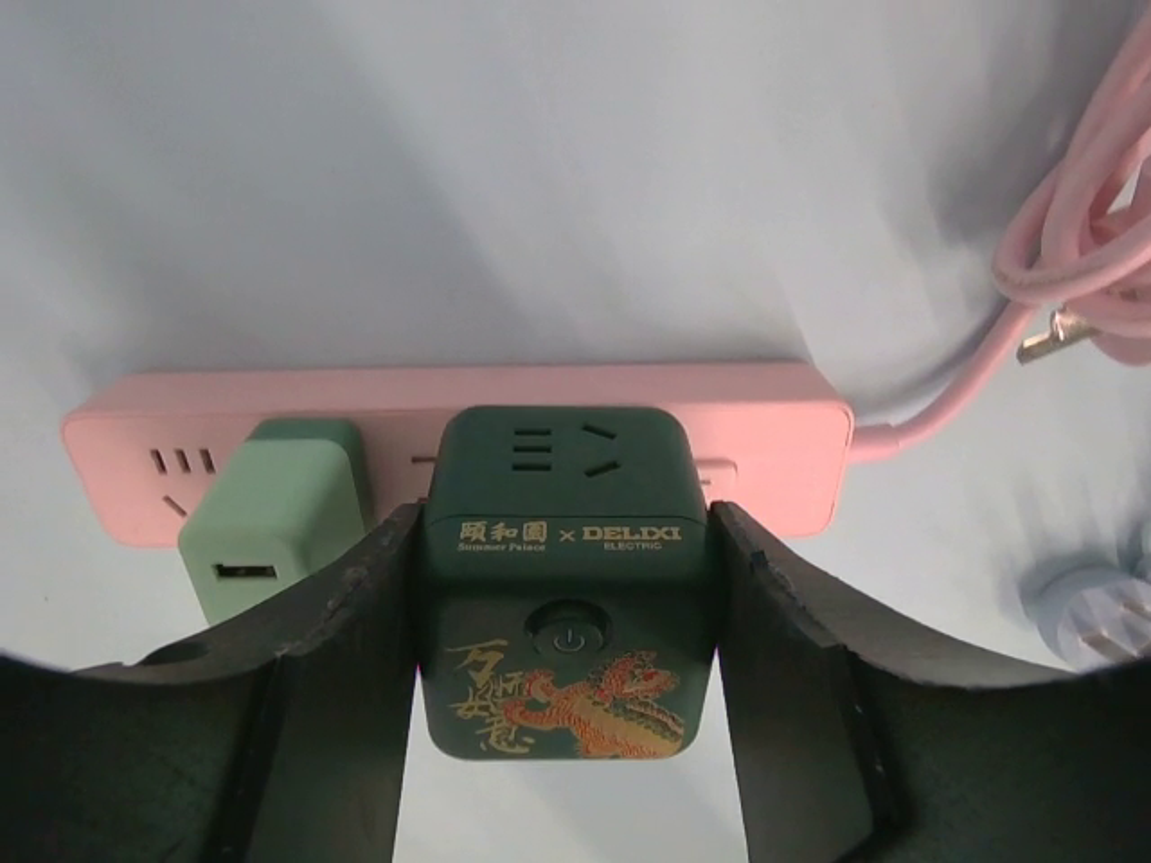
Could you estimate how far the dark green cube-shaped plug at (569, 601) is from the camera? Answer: The camera is 11.9 cm from the dark green cube-shaped plug at (569, 601).
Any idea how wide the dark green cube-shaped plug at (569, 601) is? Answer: I'd say 5.0 cm.
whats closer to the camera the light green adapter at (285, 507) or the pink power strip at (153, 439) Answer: The light green adapter.
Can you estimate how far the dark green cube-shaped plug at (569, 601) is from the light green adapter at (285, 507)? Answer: Just about 7.4 cm.
